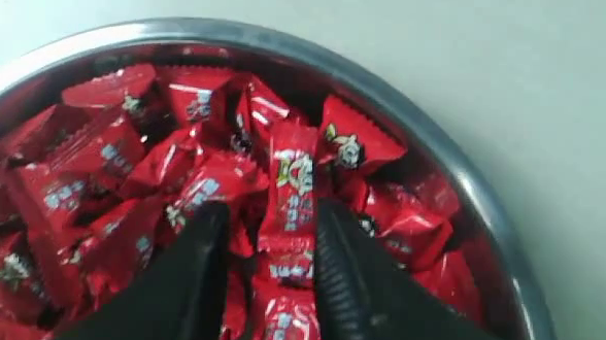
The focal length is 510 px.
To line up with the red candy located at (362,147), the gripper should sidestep right.
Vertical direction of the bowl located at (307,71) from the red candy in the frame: up
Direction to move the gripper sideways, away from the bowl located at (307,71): left.
